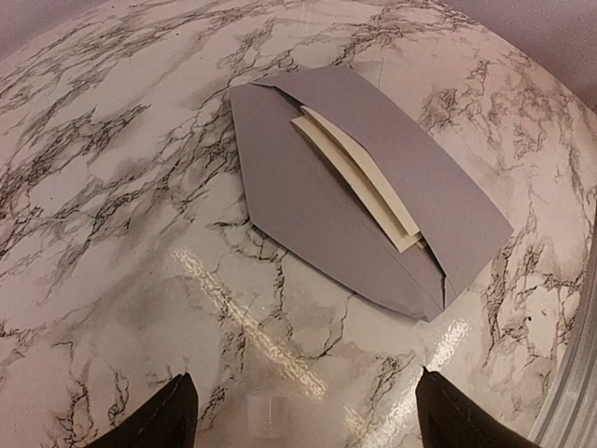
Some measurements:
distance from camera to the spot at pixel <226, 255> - 7.1 inches
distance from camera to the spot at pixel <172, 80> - 9.7 inches
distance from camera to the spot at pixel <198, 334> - 6.2 inches
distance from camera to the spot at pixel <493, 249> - 7.9 inches
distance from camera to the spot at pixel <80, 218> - 7.0 inches
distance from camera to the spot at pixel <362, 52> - 11.8 inches
